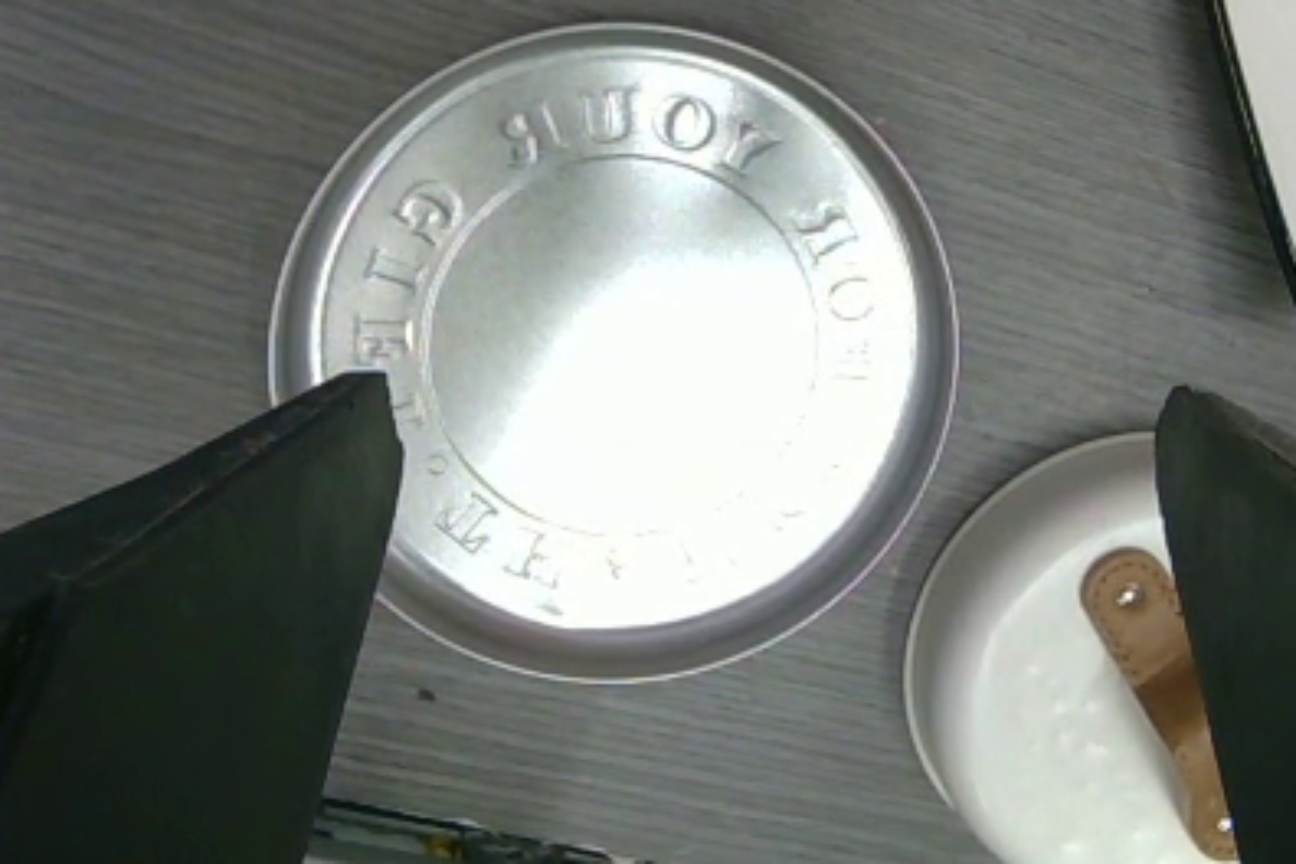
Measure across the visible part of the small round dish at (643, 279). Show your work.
Physical size ≈ 14.2 cm
Edges: (468, 59), (779, 635)
Apparent size = √((779 − 468)² + (635 − 59)²) = 655 px
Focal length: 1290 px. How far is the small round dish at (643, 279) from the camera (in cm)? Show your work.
Depth = focal length × physical size / apparent size = 1290 × 14.2 / 655 = 28.0 cm
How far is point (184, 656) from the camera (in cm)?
9.7
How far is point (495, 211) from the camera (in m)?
0.26
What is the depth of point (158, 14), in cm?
24.5
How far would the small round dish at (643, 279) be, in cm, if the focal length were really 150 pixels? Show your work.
Depth = focal length × physical size / apparent size = 150 × 14.2 / 655 = 3.3 cm
